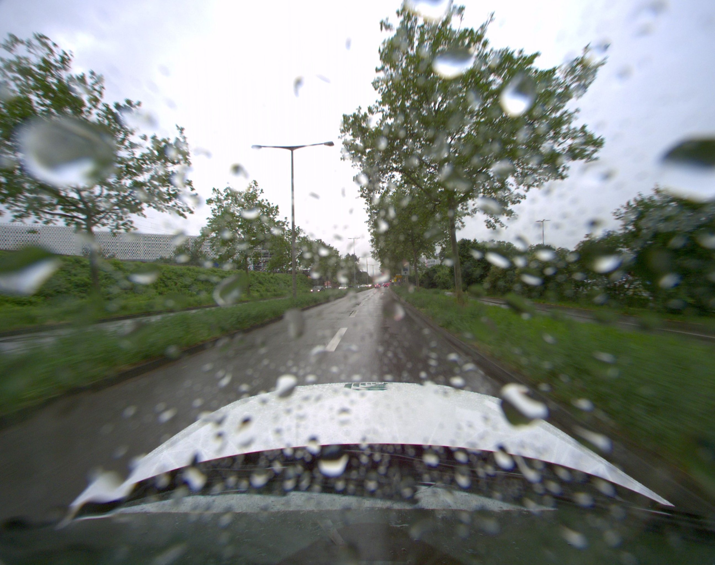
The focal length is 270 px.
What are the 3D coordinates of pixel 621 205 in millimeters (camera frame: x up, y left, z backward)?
(3164, -11016, -11378)

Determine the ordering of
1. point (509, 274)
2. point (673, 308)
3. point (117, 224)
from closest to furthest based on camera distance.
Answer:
point (673, 308) → point (117, 224) → point (509, 274)

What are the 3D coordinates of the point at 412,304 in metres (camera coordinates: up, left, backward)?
(-1.35, -2.91, -15.64)

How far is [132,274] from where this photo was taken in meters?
32.7

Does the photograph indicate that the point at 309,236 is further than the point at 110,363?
Yes

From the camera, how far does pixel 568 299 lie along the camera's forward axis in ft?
52.3

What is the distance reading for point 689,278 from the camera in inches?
381

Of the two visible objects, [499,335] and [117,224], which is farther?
[117,224]

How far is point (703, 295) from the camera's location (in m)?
9.33

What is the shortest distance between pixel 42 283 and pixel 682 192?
135ft

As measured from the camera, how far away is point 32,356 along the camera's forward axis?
3742mm

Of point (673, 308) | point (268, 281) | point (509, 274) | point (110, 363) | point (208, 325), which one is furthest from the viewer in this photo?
point (268, 281)

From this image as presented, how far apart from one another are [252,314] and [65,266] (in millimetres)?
32525

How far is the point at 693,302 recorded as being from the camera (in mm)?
9766

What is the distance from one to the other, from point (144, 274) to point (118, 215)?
82.3 feet

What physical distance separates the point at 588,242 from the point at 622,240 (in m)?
3.64

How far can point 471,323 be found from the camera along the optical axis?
21.9ft

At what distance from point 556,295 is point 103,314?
25.1 metres

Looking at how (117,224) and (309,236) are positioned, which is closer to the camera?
(117,224)

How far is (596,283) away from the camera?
45.0 ft

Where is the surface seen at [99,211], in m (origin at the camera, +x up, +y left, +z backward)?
(3.47, 13.36, -13.61)

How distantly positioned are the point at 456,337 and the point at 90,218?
18.0 m

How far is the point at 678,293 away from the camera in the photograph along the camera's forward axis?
898 centimetres
